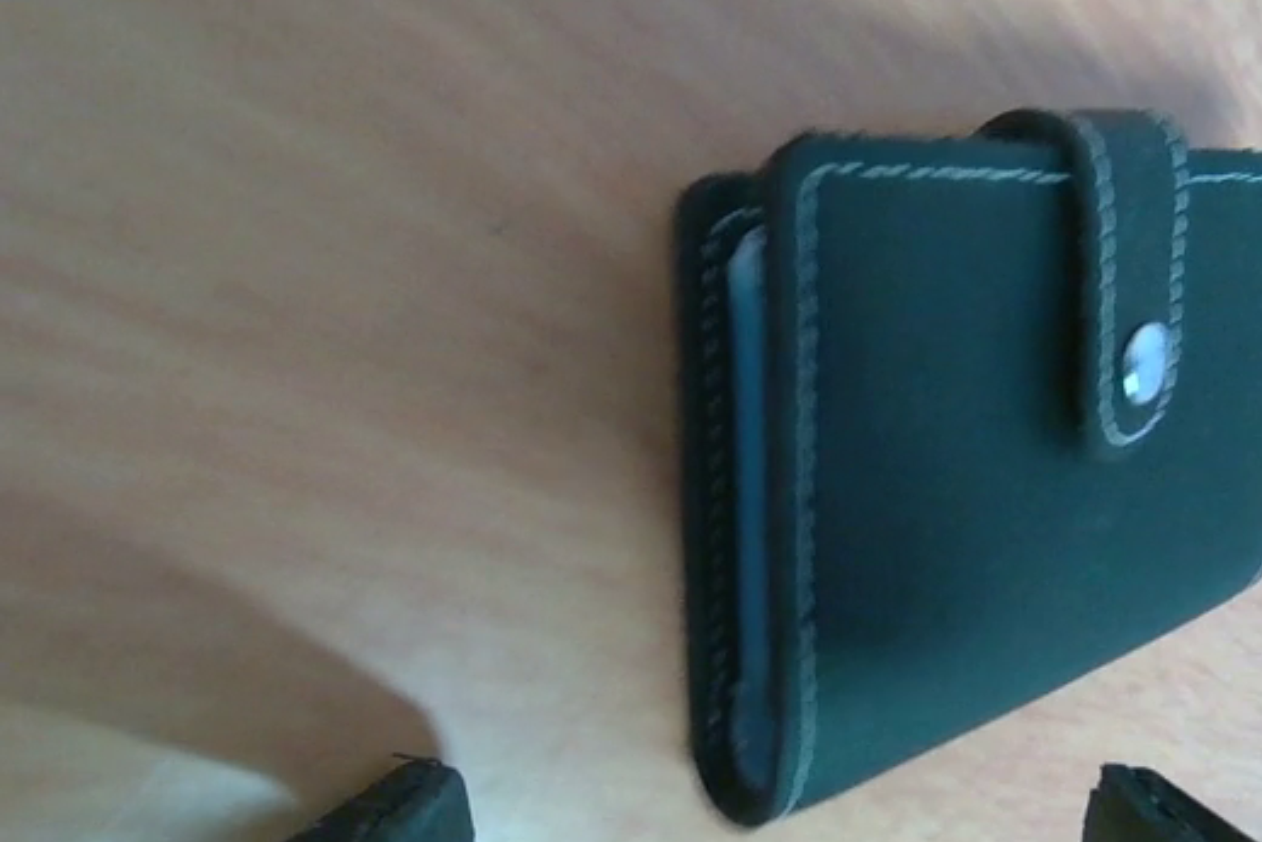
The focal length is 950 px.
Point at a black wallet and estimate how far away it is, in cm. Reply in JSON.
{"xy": [996, 365], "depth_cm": 10.3}
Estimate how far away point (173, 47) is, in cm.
6.8
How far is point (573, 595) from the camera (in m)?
0.101
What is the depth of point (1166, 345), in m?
0.116
